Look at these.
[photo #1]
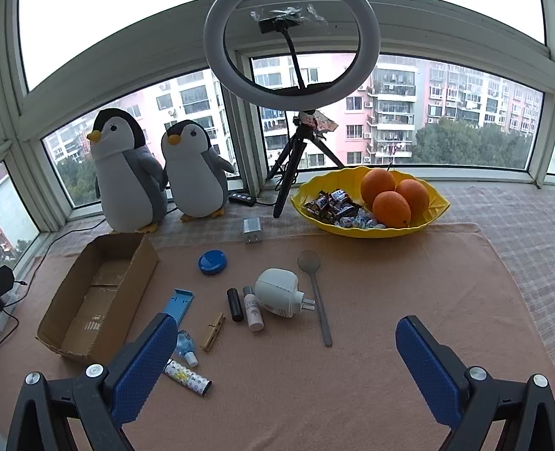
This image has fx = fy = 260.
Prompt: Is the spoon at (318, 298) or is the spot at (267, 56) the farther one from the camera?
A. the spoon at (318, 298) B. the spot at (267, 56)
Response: B.

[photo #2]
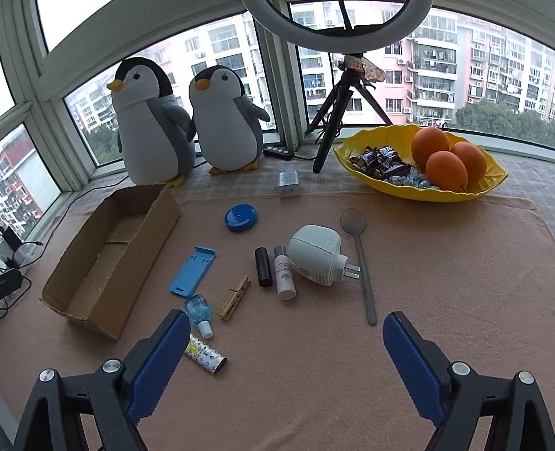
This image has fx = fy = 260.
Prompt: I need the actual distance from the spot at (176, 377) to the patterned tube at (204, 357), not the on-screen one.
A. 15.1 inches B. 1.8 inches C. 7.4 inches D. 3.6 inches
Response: B.

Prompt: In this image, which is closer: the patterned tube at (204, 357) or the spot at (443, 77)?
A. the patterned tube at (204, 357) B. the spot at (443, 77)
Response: A.

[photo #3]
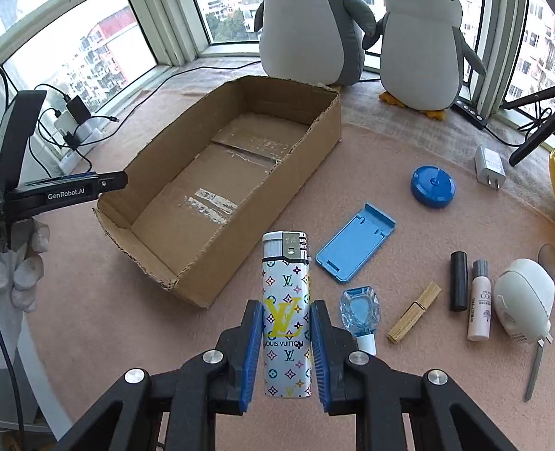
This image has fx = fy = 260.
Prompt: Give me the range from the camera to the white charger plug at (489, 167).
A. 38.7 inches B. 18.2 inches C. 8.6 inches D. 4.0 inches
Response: C.

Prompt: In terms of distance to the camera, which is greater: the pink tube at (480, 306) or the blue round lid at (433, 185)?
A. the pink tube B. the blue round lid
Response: B.

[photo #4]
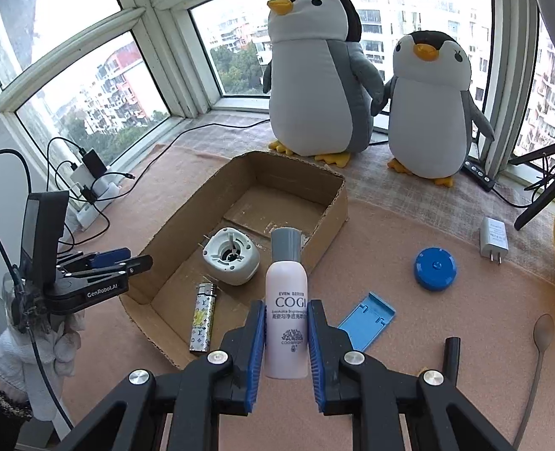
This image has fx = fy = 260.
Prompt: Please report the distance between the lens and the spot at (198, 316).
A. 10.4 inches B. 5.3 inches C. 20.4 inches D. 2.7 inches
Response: A.

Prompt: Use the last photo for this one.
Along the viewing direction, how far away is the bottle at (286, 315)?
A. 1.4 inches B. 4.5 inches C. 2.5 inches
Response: B.

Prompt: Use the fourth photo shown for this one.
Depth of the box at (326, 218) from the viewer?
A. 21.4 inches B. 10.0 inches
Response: B.

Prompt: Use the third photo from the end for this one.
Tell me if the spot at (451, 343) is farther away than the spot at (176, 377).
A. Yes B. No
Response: B.

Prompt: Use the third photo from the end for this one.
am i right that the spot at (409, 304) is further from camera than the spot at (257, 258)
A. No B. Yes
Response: A.

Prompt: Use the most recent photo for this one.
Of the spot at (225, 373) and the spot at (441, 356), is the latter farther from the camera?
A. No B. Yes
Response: B.

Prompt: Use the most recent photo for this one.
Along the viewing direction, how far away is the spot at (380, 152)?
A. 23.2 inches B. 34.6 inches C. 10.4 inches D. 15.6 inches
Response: D.

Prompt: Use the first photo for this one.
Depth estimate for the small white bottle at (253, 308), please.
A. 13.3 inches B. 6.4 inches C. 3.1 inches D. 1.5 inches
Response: A.

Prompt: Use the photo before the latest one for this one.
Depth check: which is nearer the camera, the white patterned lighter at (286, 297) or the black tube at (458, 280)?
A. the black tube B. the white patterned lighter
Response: B.

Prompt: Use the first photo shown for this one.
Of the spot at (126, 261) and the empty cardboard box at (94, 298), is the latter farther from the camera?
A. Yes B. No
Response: B.

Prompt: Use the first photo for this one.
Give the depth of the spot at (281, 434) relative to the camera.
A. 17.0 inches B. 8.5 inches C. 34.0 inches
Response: B.

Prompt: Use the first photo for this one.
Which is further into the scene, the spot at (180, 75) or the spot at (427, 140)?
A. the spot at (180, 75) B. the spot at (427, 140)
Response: B.

